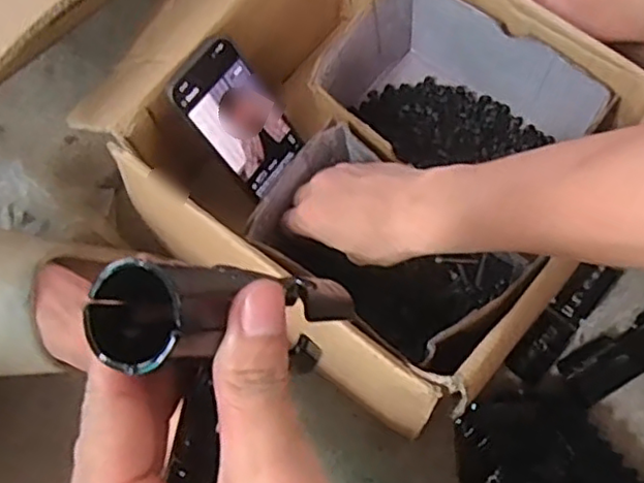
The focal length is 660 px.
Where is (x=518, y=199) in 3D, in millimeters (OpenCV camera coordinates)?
(110, -23, 370)

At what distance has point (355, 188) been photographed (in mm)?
463

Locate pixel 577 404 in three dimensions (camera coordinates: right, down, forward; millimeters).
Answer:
(201, 128, 512)

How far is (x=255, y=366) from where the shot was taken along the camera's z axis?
0.19 m

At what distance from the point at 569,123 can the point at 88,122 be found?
409 mm

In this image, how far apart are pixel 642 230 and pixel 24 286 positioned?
15.29 inches

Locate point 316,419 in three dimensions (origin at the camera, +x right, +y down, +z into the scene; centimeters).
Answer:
(-0.4, 14.9, 54.8)

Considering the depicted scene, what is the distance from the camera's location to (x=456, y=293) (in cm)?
52.9

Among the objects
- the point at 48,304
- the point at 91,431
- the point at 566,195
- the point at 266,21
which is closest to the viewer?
the point at 91,431

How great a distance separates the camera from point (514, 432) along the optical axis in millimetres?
483

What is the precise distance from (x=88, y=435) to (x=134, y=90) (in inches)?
15.50

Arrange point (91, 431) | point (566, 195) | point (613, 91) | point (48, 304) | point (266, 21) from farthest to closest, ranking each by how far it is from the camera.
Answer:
point (266, 21)
point (613, 91)
point (48, 304)
point (566, 195)
point (91, 431)

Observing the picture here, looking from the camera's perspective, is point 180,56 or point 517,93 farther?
point 517,93

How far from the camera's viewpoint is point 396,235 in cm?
44.1

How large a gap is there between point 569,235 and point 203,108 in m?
0.30

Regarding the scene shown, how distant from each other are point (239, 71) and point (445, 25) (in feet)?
0.63

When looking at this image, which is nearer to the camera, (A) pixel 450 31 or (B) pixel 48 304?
(B) pixel 48 304

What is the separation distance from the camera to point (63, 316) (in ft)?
1.53

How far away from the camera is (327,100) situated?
0.54 m

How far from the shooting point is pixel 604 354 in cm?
53.7

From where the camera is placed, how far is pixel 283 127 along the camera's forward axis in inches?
23.34

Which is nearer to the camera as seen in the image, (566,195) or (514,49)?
(566,195)

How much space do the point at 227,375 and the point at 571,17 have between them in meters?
0.51
